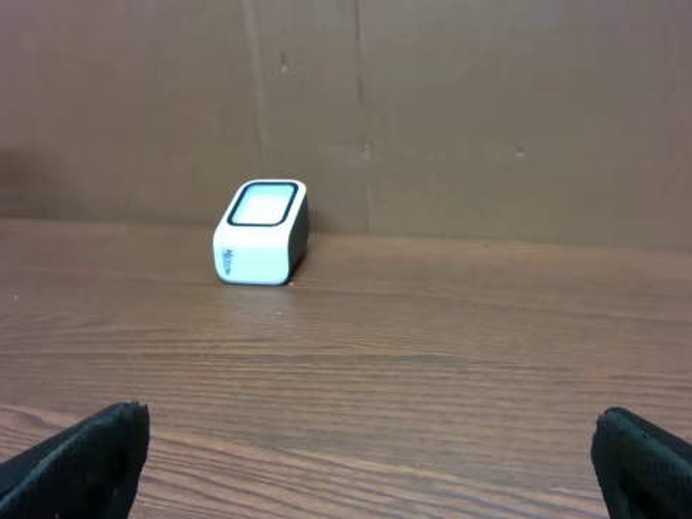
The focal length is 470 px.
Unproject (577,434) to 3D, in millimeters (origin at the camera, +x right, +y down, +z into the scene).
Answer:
(158, 119, 309)

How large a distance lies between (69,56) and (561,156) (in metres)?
0.681

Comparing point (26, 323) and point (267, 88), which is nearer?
point (26, 323)

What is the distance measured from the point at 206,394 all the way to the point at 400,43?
429mm

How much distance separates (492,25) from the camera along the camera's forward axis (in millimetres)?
503

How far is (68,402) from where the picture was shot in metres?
0.384

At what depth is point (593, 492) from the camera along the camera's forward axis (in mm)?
270

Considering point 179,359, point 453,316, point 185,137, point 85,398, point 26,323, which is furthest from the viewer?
point 185,137

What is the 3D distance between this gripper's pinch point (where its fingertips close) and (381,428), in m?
0.252

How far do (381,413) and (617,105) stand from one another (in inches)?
16.69

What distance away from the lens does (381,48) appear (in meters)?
0.548

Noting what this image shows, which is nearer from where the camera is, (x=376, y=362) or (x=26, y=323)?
(x=376, y=362)

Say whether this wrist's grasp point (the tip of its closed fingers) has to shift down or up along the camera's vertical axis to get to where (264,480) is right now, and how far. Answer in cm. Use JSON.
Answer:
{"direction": "down", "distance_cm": 10.7}

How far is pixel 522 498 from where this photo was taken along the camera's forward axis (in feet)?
0.892

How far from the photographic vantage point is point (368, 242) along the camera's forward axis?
622mm

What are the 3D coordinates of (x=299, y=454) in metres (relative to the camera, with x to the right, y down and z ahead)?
(-0.031, 0.131, 0.316)

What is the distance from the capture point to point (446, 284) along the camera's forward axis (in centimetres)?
50.6

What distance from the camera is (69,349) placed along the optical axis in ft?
1.482

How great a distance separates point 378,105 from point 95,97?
1.384 feet

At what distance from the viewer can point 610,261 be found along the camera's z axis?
0.525 m

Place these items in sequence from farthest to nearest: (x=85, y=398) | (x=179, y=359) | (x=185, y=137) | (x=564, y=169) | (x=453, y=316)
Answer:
(x=185, y=137)
(x=564, y=169)
(x=453, y=316)
(x=179, y=359)
(x=85, y=398)

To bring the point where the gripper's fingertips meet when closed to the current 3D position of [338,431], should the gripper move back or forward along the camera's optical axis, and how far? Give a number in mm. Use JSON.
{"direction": "forward", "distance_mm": 237}

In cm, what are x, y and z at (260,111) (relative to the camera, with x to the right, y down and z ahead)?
(-11.2, -19.6, 62.6)

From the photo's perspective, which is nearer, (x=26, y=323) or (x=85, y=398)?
(x=85, y=398)

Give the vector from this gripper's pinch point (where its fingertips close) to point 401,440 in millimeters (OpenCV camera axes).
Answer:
(33, 90, 225)

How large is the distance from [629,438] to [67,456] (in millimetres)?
94

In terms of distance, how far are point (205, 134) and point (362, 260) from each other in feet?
0.960
